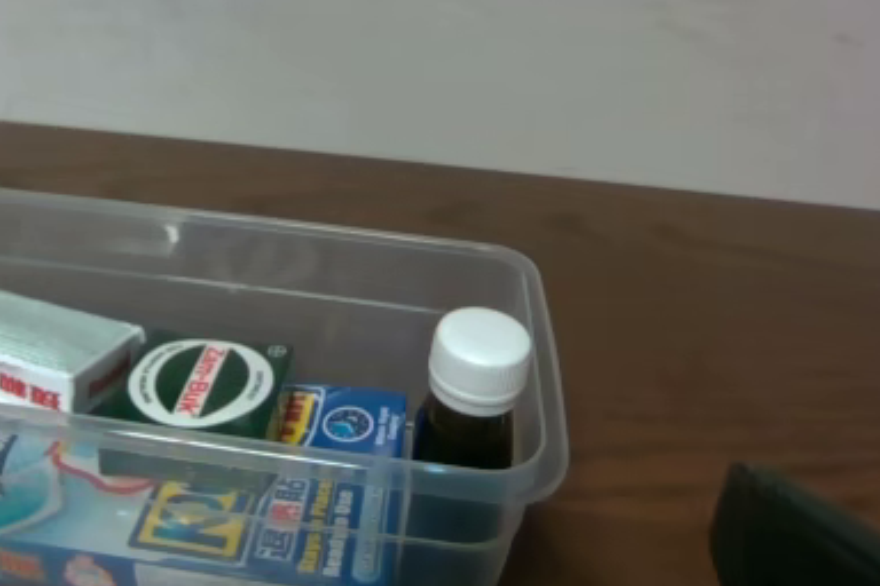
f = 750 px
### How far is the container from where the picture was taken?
The depth is 32.8 cm.

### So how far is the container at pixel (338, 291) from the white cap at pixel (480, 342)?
That's roughly 11.0 cm.

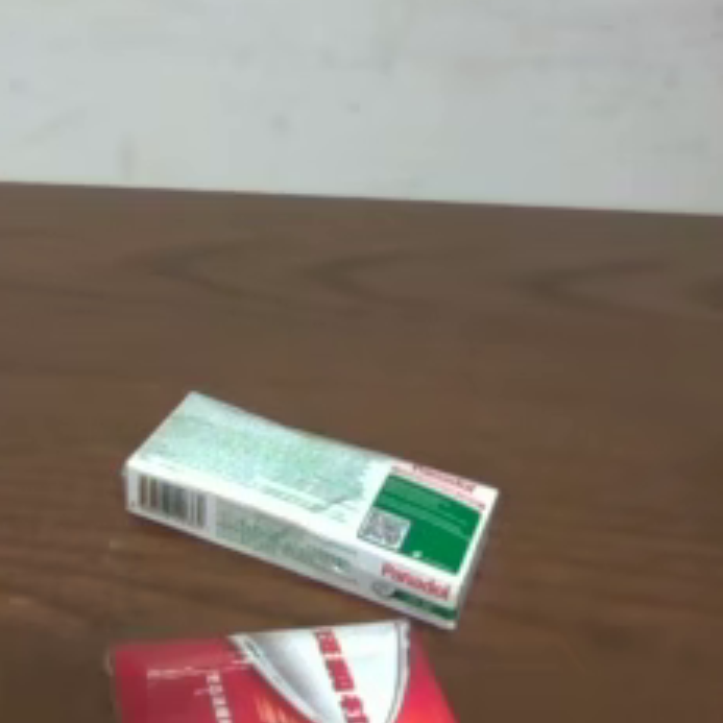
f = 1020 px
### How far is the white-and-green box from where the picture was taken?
The depth is 33.2 cm.

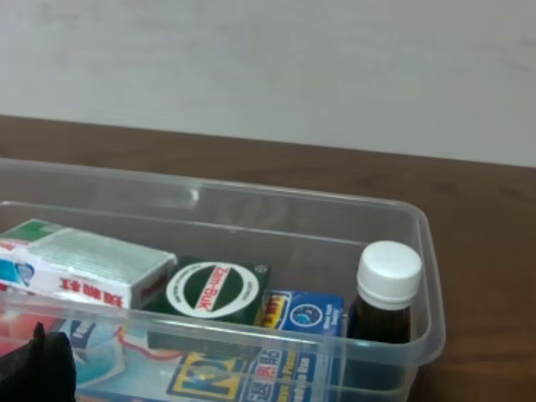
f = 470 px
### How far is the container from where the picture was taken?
The depth is 33.3 cm.

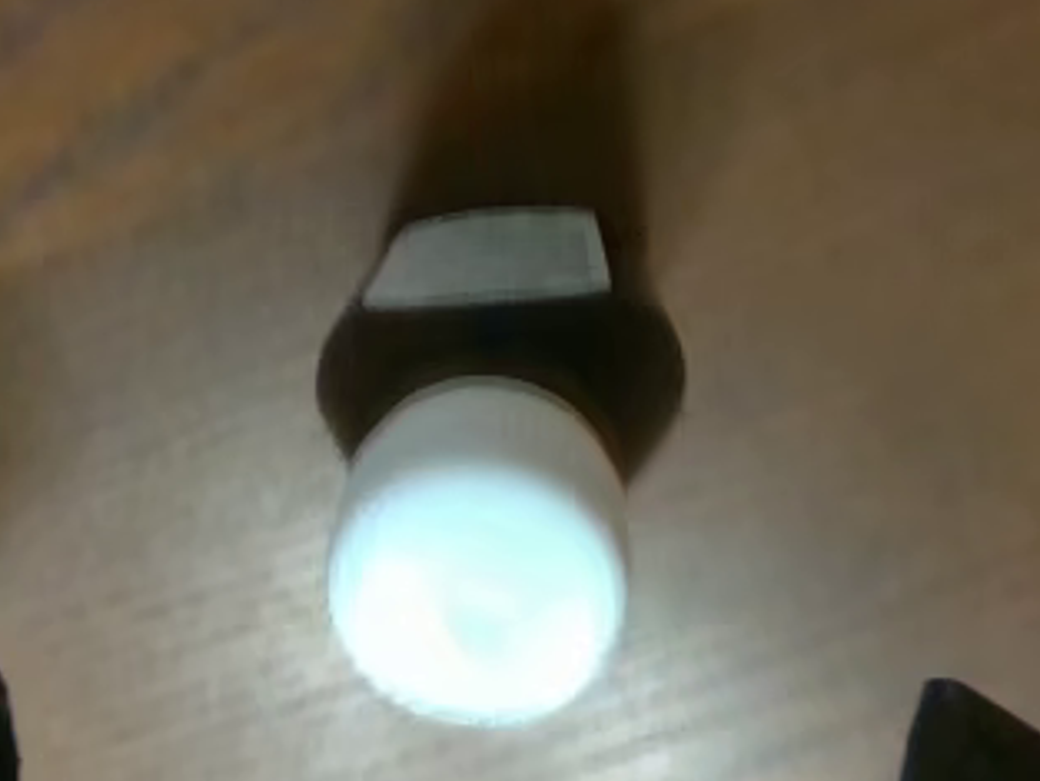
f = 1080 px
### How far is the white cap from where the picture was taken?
The depth is 9.9 cm.

